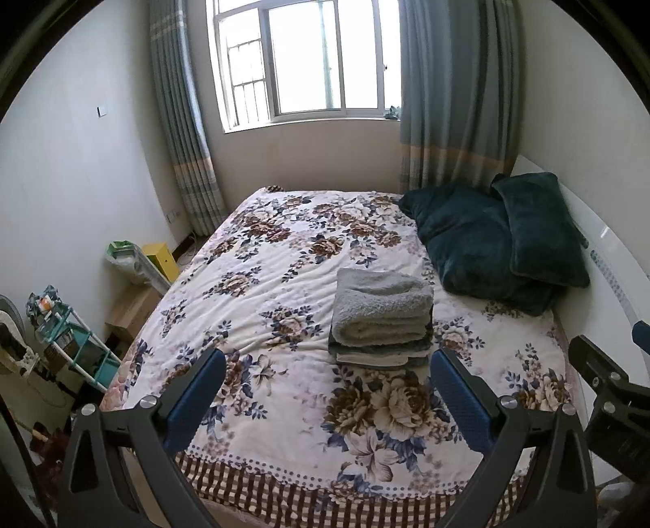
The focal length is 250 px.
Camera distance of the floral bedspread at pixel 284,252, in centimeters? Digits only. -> 113.7
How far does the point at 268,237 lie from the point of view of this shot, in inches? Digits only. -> 48.9
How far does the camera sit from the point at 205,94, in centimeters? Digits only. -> 146.8
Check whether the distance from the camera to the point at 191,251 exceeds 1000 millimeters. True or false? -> True
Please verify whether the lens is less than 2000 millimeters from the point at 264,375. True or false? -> True
